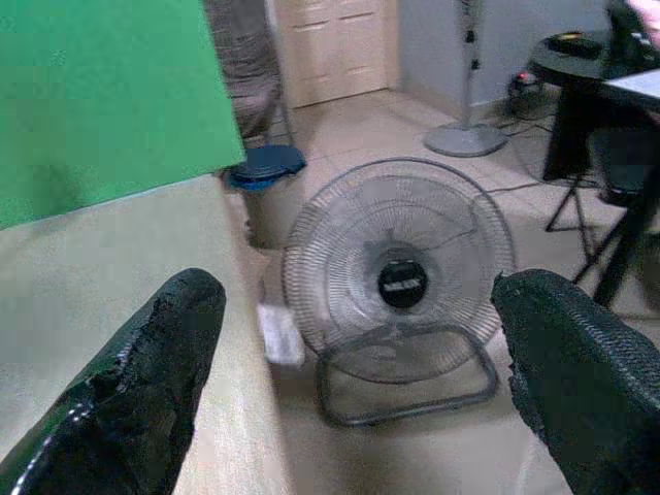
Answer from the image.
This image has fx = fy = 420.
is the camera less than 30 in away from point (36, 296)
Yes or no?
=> Yes
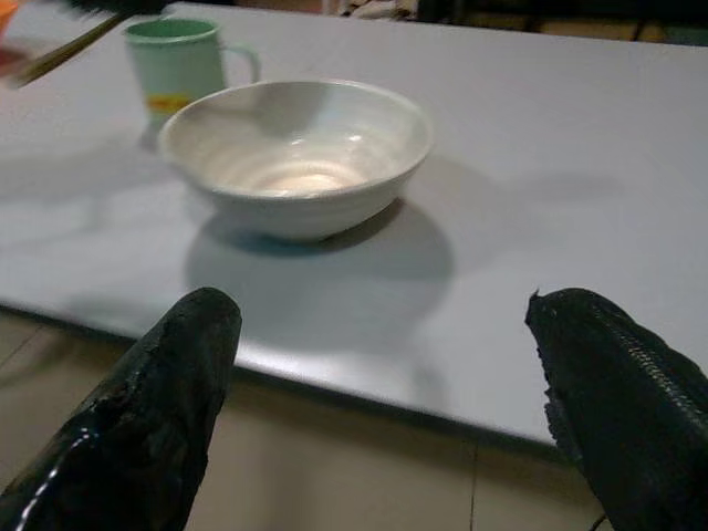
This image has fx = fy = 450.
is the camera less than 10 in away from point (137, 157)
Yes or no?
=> No
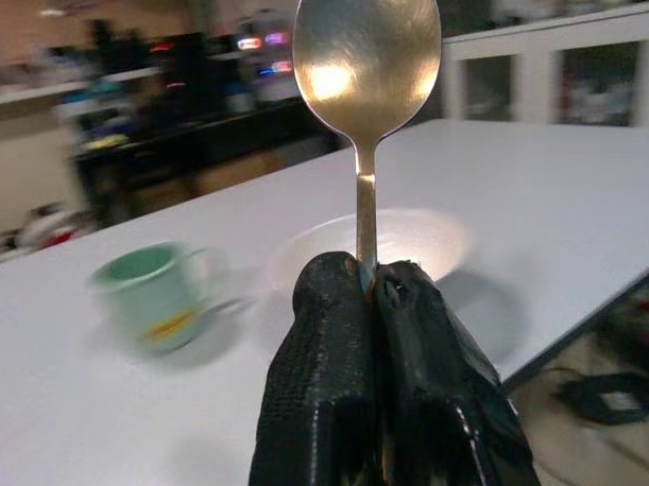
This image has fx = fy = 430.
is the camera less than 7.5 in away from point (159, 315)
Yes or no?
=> No
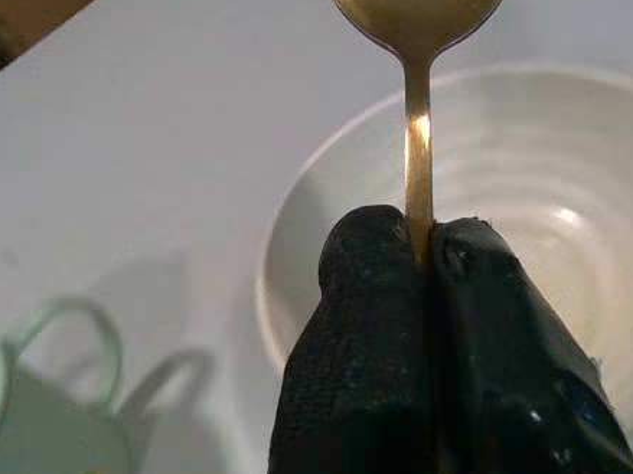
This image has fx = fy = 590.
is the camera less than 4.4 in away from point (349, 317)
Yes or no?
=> Yes
